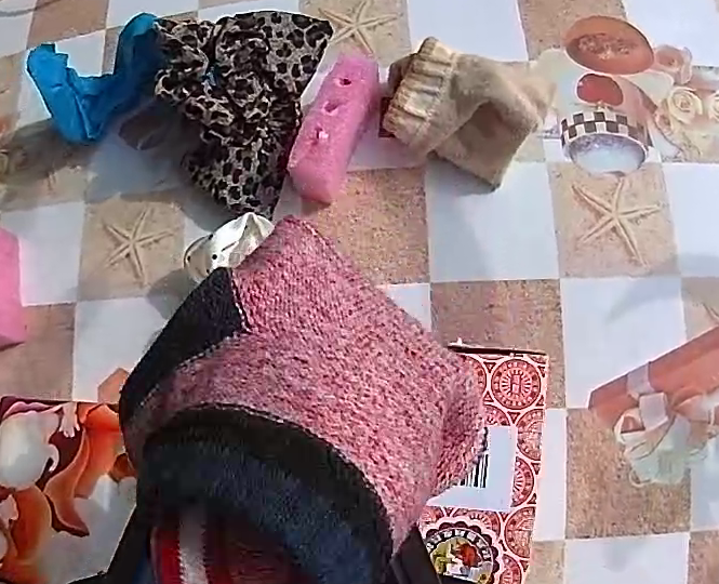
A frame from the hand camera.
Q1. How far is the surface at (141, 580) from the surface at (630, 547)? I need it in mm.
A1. Estimated: 273 millimeters.

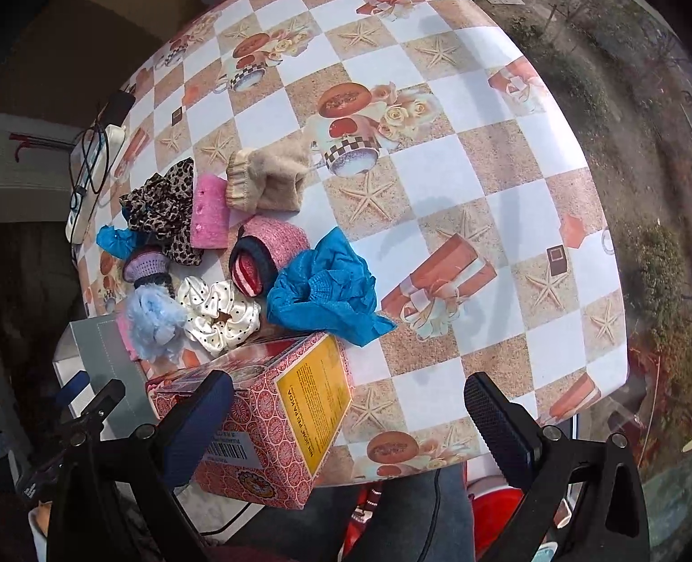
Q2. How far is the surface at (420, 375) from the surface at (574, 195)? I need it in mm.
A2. Estimated: 228 millimeters.

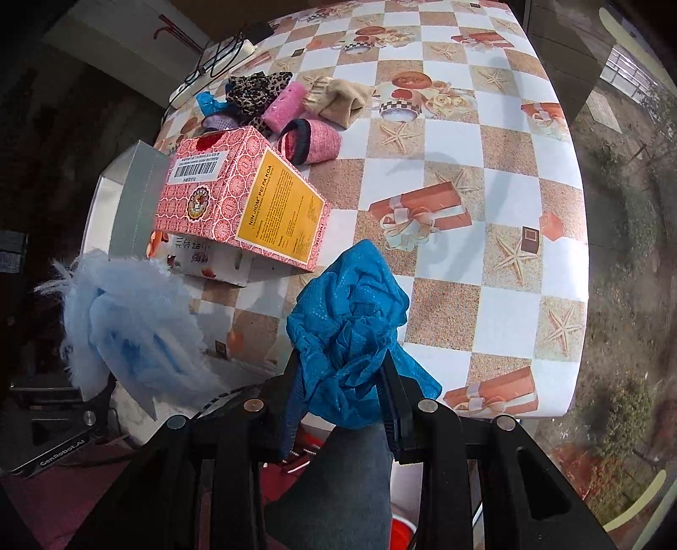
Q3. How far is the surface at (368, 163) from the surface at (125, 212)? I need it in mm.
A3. Estimated: 358 millimeters.

